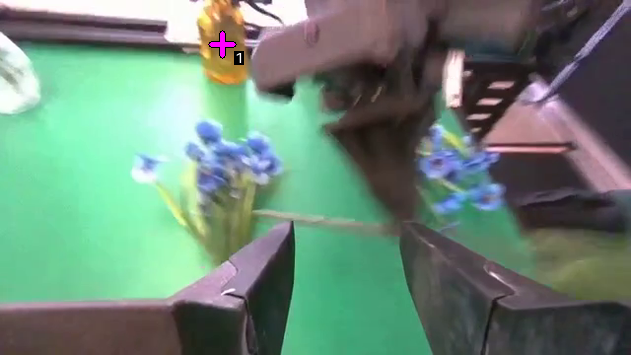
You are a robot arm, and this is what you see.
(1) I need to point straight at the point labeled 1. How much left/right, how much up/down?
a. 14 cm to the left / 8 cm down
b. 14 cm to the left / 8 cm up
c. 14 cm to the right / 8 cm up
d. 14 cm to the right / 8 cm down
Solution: b
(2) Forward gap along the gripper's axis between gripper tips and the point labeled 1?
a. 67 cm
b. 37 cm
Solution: b
